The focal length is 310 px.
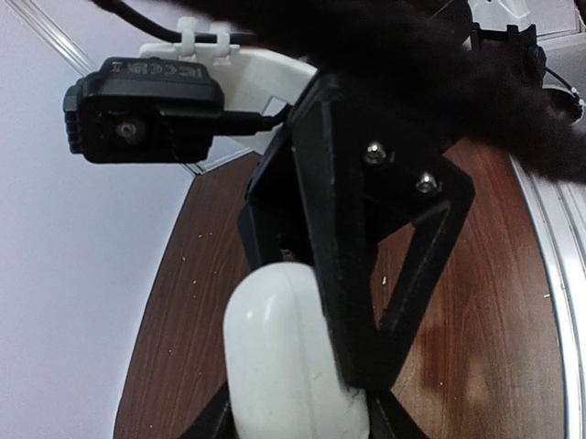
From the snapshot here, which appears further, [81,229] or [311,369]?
[81,229]

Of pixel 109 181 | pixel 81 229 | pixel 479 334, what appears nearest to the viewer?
pixel 479 334

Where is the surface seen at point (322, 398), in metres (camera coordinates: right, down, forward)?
(0.005, 0.040, 0.065)

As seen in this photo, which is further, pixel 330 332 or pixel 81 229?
pixel 81 229

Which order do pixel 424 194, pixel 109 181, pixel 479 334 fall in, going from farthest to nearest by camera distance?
pixel 109 181 > pixel 479 334 > pixel 424 194

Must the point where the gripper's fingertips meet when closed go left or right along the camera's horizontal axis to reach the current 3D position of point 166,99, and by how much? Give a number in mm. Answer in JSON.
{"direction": "left", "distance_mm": 42}

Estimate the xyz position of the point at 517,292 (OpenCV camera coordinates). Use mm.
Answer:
(217, 63, 252)

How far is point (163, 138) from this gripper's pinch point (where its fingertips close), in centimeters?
9.7

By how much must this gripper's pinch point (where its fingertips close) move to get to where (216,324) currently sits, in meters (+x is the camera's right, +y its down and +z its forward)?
(-0.134, 0.097, 0.364)

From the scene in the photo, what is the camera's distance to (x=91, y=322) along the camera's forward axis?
1.666 feet

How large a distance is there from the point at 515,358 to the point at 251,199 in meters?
0.27

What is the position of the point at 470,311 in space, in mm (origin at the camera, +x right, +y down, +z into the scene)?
(171, 83, 272)

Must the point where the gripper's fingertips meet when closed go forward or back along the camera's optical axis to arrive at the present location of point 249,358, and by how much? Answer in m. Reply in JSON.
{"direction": "back", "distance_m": 0.025}

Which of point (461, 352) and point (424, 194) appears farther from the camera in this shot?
point (461, 352)

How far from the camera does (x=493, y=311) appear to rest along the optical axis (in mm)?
258

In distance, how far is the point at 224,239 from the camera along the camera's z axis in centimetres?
56.7

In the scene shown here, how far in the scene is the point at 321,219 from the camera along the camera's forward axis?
0.256 feet

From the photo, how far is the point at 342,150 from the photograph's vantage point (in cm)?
7.7

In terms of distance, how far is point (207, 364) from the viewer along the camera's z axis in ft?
1.38

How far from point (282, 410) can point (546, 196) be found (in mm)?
367

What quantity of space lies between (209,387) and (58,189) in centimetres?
50.1

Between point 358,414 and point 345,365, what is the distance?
15 millimetres

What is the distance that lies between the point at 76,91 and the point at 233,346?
0.09 meters

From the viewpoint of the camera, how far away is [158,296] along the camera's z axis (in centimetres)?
59.3

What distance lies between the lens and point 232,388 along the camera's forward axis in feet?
0.23

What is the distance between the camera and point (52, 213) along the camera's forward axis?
0.49 metres

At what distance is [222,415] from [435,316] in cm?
28.0
